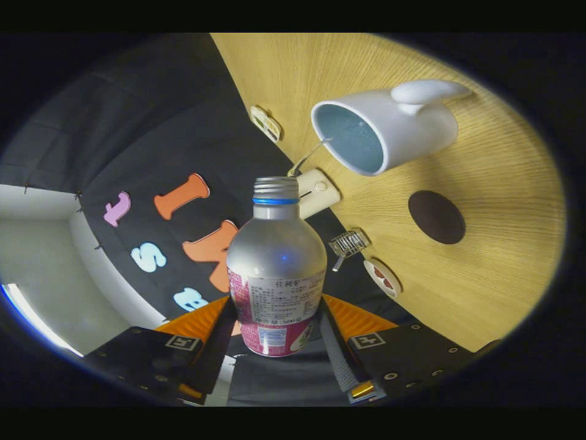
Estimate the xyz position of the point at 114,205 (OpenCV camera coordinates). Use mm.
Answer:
(-916, -102, 728)

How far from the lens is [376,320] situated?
0.096 m

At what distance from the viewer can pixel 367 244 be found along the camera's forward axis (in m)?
0.573

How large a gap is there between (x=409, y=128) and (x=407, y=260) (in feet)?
1.225

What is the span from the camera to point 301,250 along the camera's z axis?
0.105 metres

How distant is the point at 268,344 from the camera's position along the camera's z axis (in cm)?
11.4

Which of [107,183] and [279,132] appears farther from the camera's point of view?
[107,183]

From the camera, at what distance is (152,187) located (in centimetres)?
74.6

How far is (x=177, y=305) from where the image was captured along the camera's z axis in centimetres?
87.4

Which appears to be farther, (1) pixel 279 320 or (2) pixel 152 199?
(2) pixel 152 199

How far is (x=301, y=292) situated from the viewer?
0.105 m

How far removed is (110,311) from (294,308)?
7.016 feet

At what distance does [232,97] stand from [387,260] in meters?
0.937

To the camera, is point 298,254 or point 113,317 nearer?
point 298,254

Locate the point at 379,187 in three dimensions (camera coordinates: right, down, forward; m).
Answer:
(0.152, -0.064, 0.320)

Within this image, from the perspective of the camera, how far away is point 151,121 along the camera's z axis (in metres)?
0.625

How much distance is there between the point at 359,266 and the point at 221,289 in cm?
69.5

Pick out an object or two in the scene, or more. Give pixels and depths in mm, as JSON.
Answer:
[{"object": "dark round coaster", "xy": [436, 216], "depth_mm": 218}, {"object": "white cup", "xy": [392, 125], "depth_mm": 100}, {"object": "bottle", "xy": [276, 268], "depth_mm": 99}]
